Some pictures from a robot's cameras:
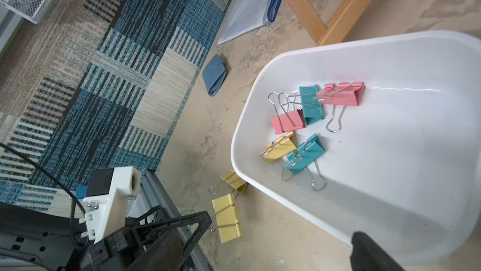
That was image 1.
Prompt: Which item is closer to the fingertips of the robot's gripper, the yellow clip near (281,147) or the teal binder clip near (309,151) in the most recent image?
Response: the teal binder clip

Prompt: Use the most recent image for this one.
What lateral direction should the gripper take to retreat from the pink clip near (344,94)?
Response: left

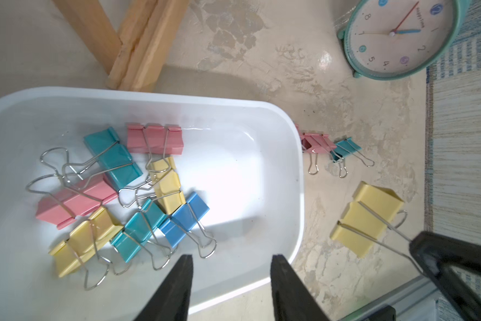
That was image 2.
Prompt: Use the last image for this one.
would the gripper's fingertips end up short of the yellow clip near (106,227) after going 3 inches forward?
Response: no

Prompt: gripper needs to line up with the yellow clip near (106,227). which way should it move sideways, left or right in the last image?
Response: left

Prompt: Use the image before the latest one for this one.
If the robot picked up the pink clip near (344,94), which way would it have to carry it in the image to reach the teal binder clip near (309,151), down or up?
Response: down

